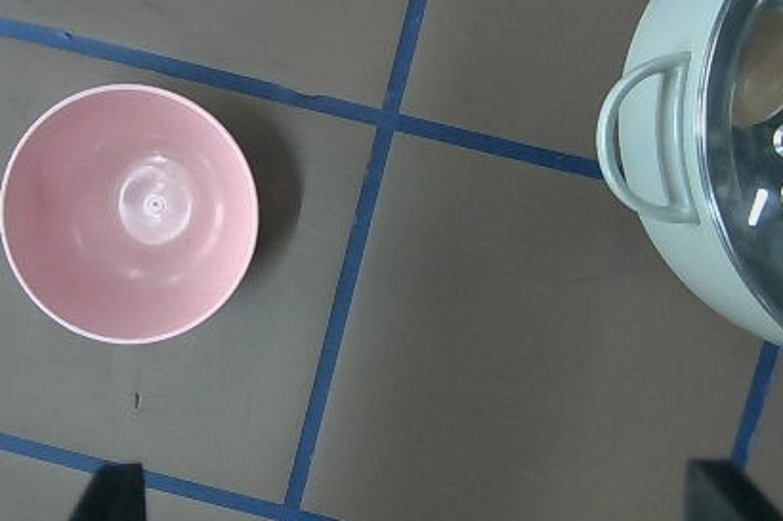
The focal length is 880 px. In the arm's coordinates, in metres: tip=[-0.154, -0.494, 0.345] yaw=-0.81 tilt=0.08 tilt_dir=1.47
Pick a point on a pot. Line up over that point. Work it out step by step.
Pot: pixel (770, 134)
Going straight down, the gripper lands at: (394, 237)
Gap right in the image: about 0.187 m
Gap up in the image: about 0.058 m
Image right, in the arm's axes = (cos(yaw), sin(yaw)) = (cos(-0.81), sin(-0.81)) = (0.689, -0.724)
Image up, in the arm's axes = (-sin(yaw), cos(yaw)) = (0.724, 0.689)
Move = gap right * image right + gap up * image up = 0.187 * (0.689, -0.724) + 0.058 * (0.724, 0.689) = (0.171, -0.095) m
Target = tip + move = (-0.154, -0.494) + (0.171, -0.095) = (0.017, -0.589) m
Distance to move = sqrt(0.171^2 + (-0.095)^2) = 0.196 m
Lined up before the move (within 0.02 m)? 0.196 >= 0.02, so no
